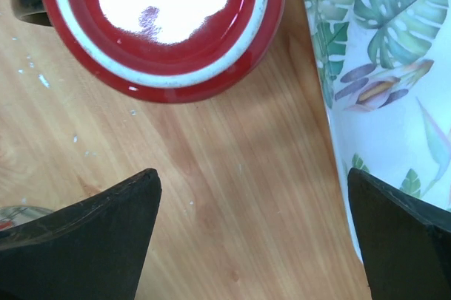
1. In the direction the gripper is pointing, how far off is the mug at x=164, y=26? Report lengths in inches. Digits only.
0.5
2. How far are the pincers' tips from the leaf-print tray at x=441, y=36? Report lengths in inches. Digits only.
5.8
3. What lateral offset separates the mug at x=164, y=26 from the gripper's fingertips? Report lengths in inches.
left 0.9
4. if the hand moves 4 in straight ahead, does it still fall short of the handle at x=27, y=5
No
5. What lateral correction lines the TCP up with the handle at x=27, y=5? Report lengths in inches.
left 3.4
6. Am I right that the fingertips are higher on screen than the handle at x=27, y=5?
No
